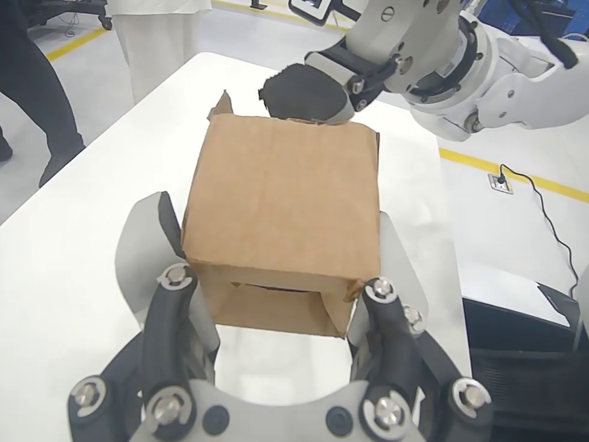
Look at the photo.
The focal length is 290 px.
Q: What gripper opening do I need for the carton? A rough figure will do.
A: 7 cm
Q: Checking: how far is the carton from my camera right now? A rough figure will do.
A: 11 cm
